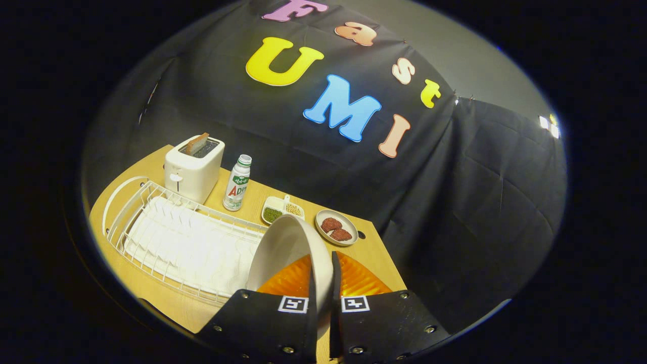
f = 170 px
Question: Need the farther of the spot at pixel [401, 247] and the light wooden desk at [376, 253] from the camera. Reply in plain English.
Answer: Depth comparison of the spot at pixel [401, 247] and the light wooden desk at [376, 253]: the farther is the spot at pixel [401, 247].

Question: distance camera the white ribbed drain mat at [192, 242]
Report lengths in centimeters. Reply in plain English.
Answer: The white ribbed drain mat at [192, 242] has a depth from the camera of 26.5 cm.

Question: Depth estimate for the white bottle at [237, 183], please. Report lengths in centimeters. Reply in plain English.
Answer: Looking through the camera, the white bottle at [237, 183] is about 38.7 cm away.

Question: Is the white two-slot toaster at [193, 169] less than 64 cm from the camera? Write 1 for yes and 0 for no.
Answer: 1

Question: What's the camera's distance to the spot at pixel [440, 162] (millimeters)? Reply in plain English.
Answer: The distance between the lens and the spot at pixel [440, 162] is 971 mm.

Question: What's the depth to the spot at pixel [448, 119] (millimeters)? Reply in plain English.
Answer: The spot at pixel [448, 119] lies at roughly 945 mm from the camera.

